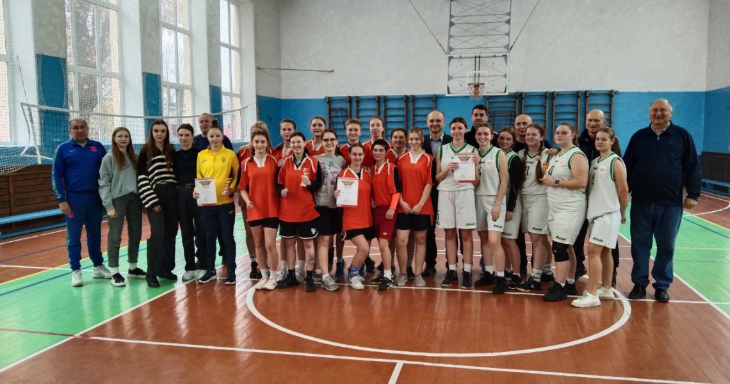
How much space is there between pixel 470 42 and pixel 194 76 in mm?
8883

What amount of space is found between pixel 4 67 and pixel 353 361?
8.90m

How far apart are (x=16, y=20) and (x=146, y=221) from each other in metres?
4.19

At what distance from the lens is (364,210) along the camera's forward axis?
16.6 ft

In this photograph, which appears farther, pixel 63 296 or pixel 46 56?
pixel 46 56

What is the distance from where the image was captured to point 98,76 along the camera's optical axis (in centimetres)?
1070

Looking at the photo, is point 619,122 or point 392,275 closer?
point 392,275

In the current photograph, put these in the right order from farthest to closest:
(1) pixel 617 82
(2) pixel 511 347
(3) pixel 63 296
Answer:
(1) pixel 617 82 → (3) pixel 63 296 → (2) pixel 511 347

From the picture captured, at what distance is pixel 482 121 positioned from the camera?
525 centimetres

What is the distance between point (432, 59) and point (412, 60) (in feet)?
2.31

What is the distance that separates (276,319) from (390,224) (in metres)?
1.54

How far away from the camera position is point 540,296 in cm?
494

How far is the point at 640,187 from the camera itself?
4.70m

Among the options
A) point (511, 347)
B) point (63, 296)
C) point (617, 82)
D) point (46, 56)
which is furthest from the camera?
point (617, 82)

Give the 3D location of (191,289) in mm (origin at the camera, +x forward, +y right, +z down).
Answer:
(5250, -1842, 1039)

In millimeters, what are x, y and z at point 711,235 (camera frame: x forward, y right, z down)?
(8016, 5631, 712)

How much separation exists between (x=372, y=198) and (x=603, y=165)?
2230 mm

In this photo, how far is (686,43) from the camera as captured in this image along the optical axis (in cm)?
1532

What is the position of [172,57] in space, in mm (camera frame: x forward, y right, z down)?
(13000, -5068, -3533)

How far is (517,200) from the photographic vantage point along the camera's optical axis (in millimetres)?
5098

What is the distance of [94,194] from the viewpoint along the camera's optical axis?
534 centimetres

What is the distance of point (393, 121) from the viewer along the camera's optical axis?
17328 millimetres

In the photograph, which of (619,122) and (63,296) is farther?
(619,122)
